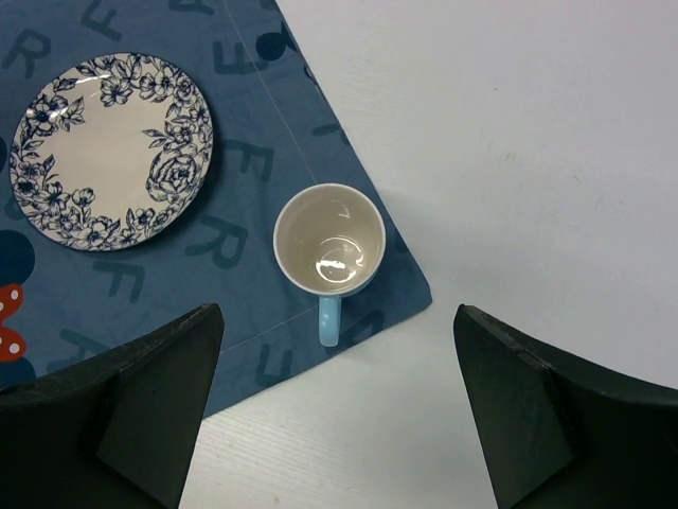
Compute the depth of the surface at (546, 50) in camera coordinates. (Unit: centimeters) No need to be exact.
Answer:
43 centimeters.
Compared to the surface at (212, 429), how much farther from the lens is the surface at (420, 63) in centimeters? No need to be exact.
Answer:
6 centimeters.
dist the mug located at (329, 251) to the surface at (607, 55) in centimeters? No need to be exact.
Answer:
35 centimeters.
So how far away from us is the surface at (561, 243) in this picture in centimeters? No need to be exact.
Answer:
39 centimeters.
Which one is closer up, the surface at (607, 55) or the surface at (101, 373)?
Answer:
The surface at (101, 373).
Report the depth value at the mug located at (329, 251). (Unit: centimeters) No need to be exact.
Answer:
40 centimeters.
